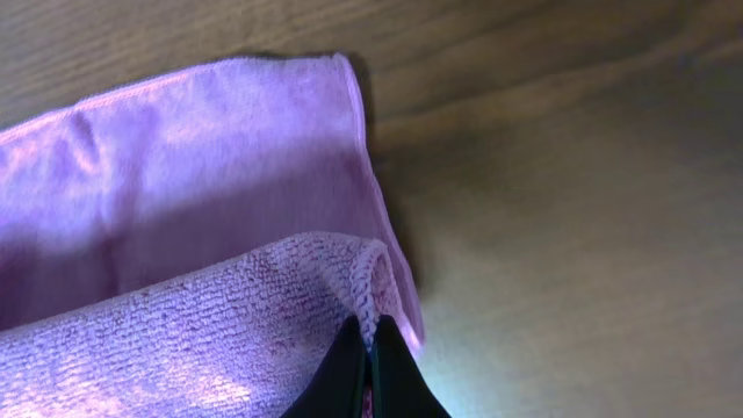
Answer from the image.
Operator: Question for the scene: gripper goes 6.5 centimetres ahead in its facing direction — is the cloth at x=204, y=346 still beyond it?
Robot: No
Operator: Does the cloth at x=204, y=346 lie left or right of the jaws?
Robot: Left
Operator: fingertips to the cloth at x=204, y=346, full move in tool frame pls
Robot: 5.7 centimetres to the left; 2.8 centimetres down; 2.7 centimetres forward
